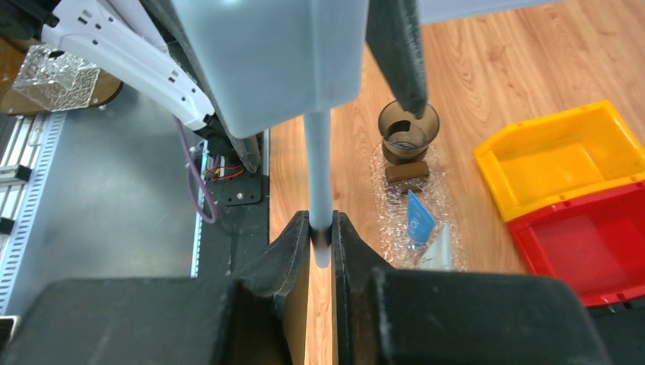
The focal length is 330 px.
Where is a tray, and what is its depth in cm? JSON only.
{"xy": [579, 239], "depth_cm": 45.5}
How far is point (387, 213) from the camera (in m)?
0.513
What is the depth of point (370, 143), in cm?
57.1
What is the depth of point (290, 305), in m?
0.070
